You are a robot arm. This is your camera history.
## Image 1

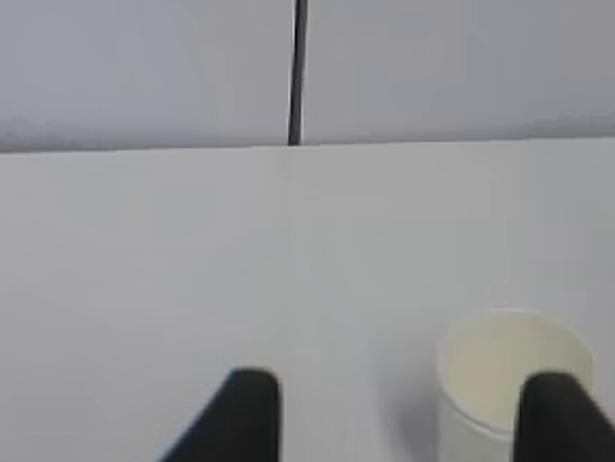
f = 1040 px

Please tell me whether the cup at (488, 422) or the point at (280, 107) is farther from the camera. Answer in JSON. {"result": "point at (280, 107)"}
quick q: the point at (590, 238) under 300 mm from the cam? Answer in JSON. {"result": false}
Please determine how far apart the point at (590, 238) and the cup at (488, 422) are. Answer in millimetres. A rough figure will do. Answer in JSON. {"result_mm": 260}
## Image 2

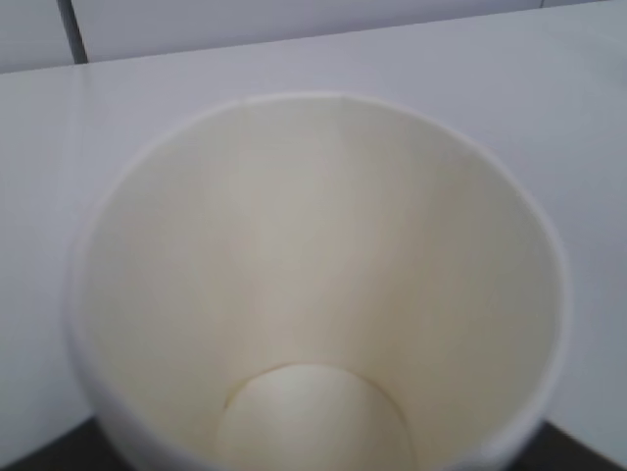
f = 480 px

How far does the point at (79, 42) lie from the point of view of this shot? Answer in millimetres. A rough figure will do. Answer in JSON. {"result_mm": 312}
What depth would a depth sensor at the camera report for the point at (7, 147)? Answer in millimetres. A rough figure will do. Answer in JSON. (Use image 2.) {"result_mm": 234}
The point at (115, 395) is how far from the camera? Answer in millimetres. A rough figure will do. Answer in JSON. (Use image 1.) {"result_mm": 538}
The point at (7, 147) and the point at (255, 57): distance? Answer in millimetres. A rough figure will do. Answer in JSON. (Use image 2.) {"result_mm": 159}
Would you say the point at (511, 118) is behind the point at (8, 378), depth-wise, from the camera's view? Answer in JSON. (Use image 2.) {"result": true}
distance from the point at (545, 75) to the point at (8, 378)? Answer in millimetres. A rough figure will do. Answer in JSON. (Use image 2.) {"result_mm": 320}
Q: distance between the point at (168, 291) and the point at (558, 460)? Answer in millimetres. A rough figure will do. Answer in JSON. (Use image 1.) {"result_mm": 512}
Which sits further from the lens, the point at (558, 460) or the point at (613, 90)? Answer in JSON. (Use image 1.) {"result": "point at (613, 90)"}
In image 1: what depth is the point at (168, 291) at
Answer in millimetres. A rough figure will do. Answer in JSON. {"result_mm": 599}
